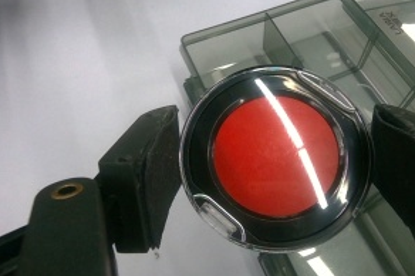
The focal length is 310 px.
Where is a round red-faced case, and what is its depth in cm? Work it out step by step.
Location: (275, 157)
Edges: (181, 159), (370, 159)
Span in pixels = 370 - 181 = 189 px
True span ≈ 5.4 cm
Distance = focal length · true span / span in pixels = 310 · 5.4 / 189 = 8.9 cm
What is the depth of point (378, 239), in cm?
18.4
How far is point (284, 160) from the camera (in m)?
0.086
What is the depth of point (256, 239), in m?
0.085
